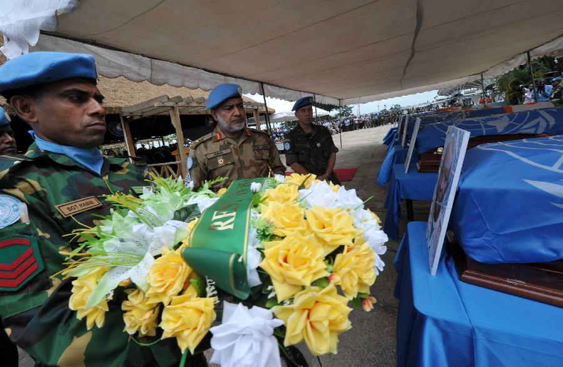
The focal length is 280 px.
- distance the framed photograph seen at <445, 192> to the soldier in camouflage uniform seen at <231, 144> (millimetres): 1088
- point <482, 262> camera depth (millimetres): 717
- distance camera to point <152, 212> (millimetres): 603
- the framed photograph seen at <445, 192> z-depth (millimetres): 761
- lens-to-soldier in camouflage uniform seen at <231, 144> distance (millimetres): 1536
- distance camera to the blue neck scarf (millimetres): 793
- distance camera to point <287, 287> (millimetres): 476
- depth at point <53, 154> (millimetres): 752
